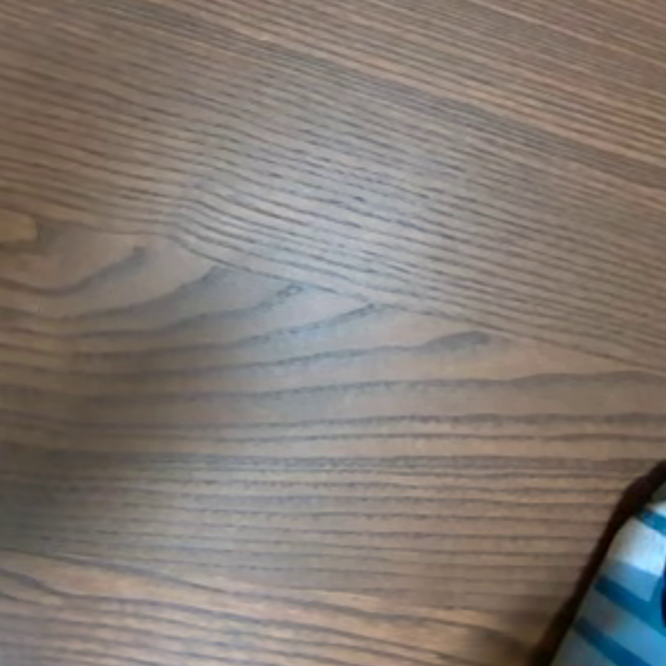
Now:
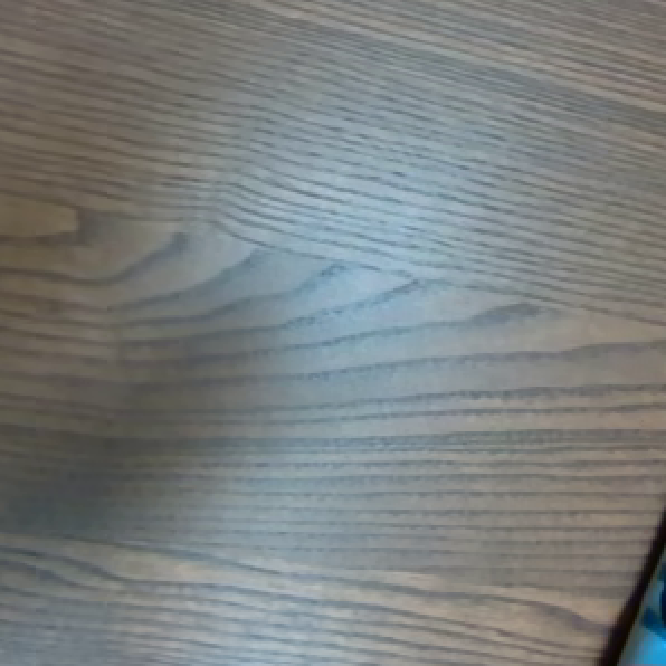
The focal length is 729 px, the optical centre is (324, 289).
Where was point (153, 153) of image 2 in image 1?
[115, 165]
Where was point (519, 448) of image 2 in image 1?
[465, 473]
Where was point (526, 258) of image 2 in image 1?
[479, 287]
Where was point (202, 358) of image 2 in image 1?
[155, 373]
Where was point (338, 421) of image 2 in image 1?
[288, 440]
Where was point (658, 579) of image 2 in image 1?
[589, 602]
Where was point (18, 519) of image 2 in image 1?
out of view
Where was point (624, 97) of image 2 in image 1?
[580, 136]
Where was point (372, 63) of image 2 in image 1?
[338, 89]
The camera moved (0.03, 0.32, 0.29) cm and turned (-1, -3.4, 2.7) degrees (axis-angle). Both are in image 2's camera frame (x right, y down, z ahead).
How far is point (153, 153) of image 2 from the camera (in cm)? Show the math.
In image 1: (115, 165)
Lens distortion: small
Corrected for the turn = (115, 165) rotated by (1, 3.4, -2.7) degrees = (155, 163)
Disparity in y = 163 - 153 = 10 px
Pixels from centre = 163 - 289 = -126 px
Depth = (focal length * move down - pixels from centre * move ahead) / disparity = (729 * 0.32 - (-126) * 0.29) / 10 = (233.28 - (-36.54)) / 10 = 269.82 / 10 = 27.0 cm
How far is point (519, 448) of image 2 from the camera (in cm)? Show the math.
In image 1: (465, 473)
Lens distortion: small
Corrected for the turn = (465, 473) rotated by (1, 3.4, -2.7) degrees = (518, 454)
Disparity in y = 454 - 448 = 6 px, too small to triangulate
Estimated depth ~ 30.5 cm
